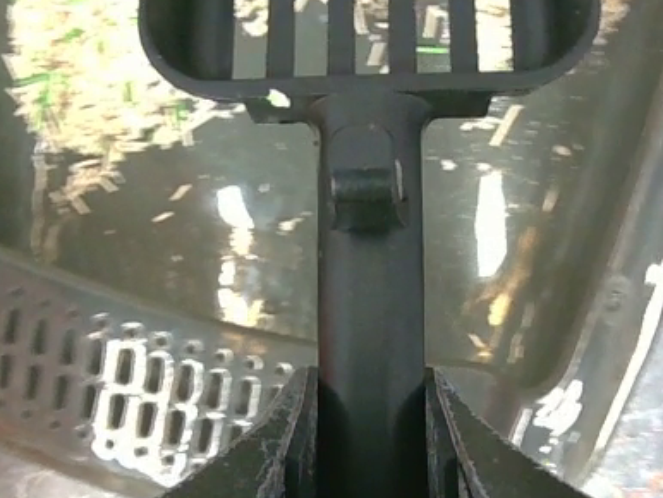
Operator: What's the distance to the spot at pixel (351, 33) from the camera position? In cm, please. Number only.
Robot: 15.8
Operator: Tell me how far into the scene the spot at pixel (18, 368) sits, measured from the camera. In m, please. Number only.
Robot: 0.227
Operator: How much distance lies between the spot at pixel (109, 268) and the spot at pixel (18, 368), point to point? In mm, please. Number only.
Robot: 72
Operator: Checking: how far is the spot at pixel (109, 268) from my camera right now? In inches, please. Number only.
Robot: 11.5
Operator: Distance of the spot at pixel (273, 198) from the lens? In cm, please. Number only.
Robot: 27.5
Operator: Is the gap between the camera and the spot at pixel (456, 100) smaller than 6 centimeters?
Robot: nope
